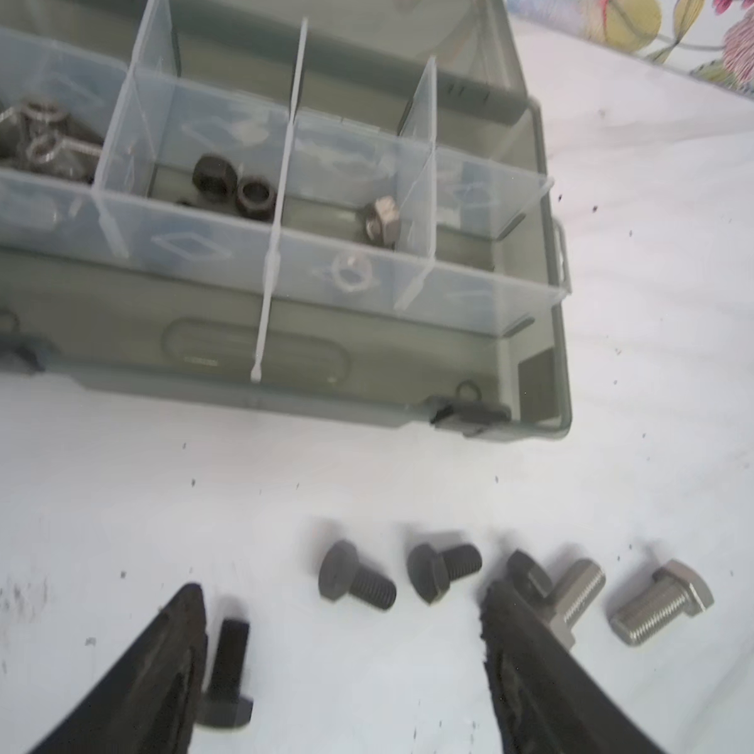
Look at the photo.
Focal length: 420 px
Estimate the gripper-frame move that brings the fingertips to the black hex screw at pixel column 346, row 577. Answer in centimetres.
right 0.2, down 7.1, forward 6.5
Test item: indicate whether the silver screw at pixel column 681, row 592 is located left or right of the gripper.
right
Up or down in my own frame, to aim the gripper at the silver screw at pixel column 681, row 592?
down
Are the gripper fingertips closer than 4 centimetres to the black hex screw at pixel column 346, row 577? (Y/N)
N
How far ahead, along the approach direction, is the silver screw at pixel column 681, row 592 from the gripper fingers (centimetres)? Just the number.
8.4
